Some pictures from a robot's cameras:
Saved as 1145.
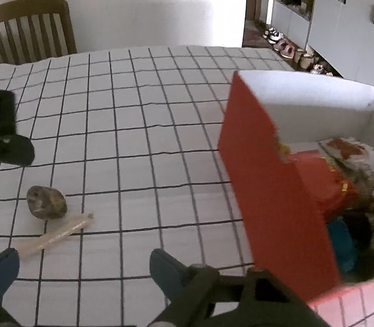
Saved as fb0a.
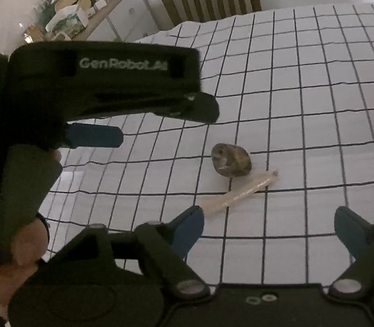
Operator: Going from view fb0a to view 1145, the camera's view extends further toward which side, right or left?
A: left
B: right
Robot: B: right
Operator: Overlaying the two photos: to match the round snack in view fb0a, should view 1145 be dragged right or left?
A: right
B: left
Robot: A: right
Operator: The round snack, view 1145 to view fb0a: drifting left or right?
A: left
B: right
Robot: B: right
